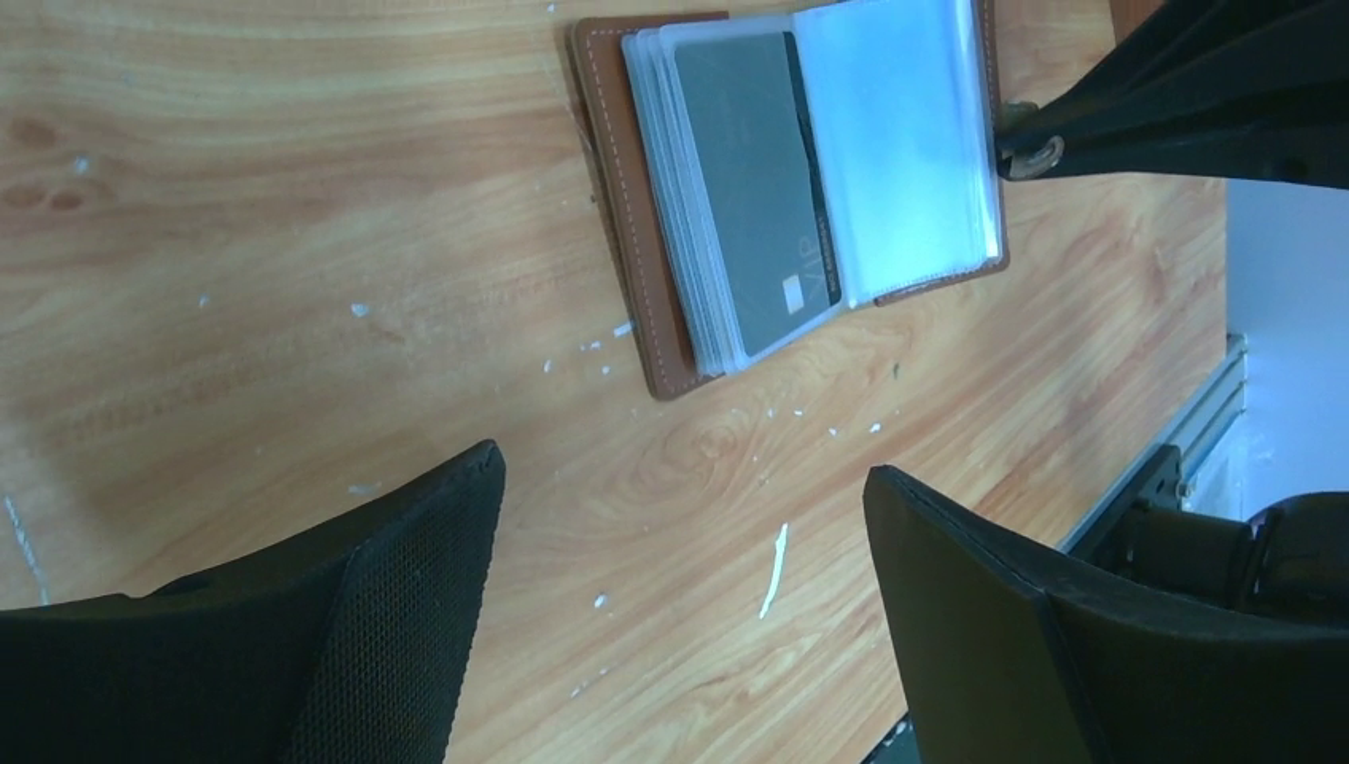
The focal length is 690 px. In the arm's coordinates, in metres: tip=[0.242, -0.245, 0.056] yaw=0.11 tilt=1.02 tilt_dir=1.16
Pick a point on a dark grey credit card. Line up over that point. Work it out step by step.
Dark grey credit card: pixel (742, 70)
Where the gripper would land: (571, 449)
Error right in the image ≈ 0.040 m
Error up in the image ≈ 0.106 m
Image right, in the arm's axes = (cos(yaw), sin(yaw)) = (cos(0.11), sin(0.11)) = (0.994, 0.110)
Image up, in the arm's axes = (-sin(yaw), cos(yaw)) = (-0.110, 0.994)
Move = error right × image right + error up × image up = 0.040 × (0.994, 0.110) + 0.106 × (-0.110, 0.994) = (0.028, 0.110) m
New position = tip + move = (0.242, -0.245) + (0.028, 0.110) = (0.270, -0.135) m
Distance to move = √(0.028² + 0.110²) = 0.114 m
Already lined up (within 0.02 m)? 0.114 ≥ 0.02, so no
